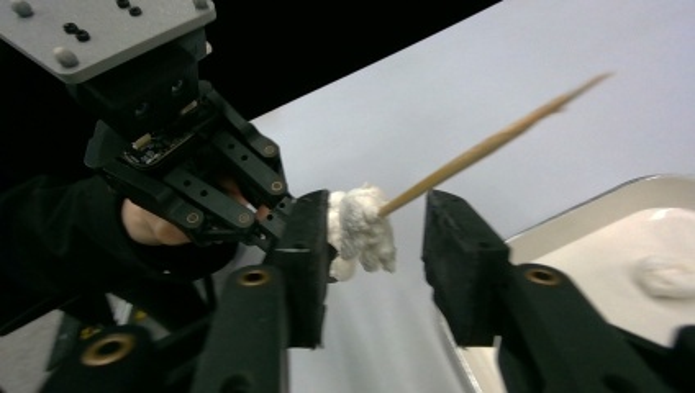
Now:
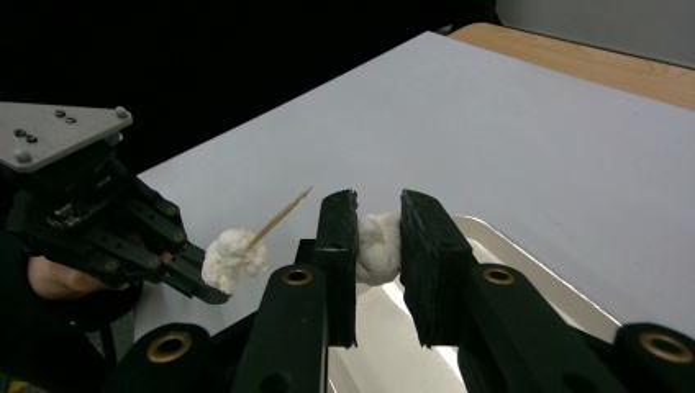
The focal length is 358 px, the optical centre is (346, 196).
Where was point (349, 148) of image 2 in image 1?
[487, 95]
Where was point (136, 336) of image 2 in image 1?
hidden
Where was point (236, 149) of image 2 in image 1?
[347, 98]
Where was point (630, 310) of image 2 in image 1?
out of view
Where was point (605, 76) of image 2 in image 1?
out of view
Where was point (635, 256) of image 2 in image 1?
out of view
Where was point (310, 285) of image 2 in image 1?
on the gripper
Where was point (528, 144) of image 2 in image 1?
out of view
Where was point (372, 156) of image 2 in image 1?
[521, 104]
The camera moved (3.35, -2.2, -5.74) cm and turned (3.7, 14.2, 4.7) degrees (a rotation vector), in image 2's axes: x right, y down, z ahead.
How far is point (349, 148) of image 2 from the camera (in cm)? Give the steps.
In image 1: (487, 95)
Lens distortion: small
Without the rotation = (487, 95) rotated by (-3.7, -14.2, -4.7) degrees = (384, 118)
Disparity in x = 384 - 349 = 35 px
Pixels from centre = 384 - 346 = 38 px
Depth = (focal length * move right - pixels from centre * move ahead) / disparity = (358 * 3.35 - 38 * (-5.74)) / 35 = (1199.3 - (-218.12)) / 35 = 1417.42 / 35 = 40.5 cm
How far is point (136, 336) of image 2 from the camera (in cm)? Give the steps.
In image 1: hidden, so can't triangulate
Depth by eye ~ 29.2 cm
